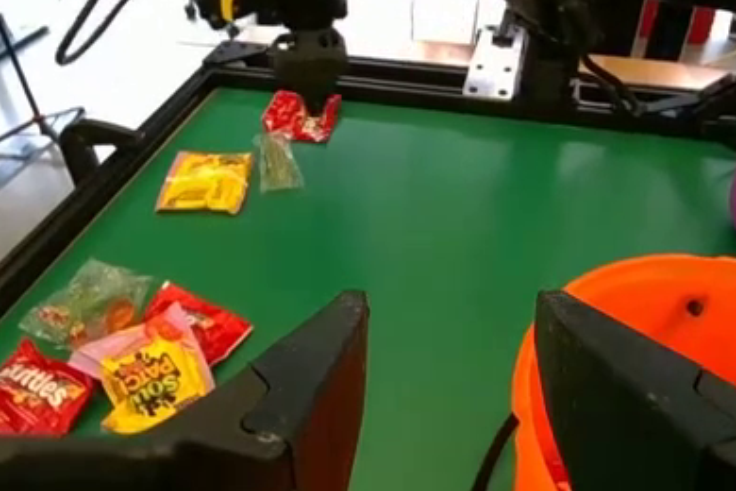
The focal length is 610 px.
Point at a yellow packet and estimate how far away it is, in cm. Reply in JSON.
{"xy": [206, 186], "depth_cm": 52.2}
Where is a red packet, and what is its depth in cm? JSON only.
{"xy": [285, 119], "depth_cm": 61.0}
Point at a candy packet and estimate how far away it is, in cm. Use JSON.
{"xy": [89, 310], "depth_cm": 41.0}
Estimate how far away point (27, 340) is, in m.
0.395
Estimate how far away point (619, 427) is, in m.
0.073
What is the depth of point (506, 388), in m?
0.372
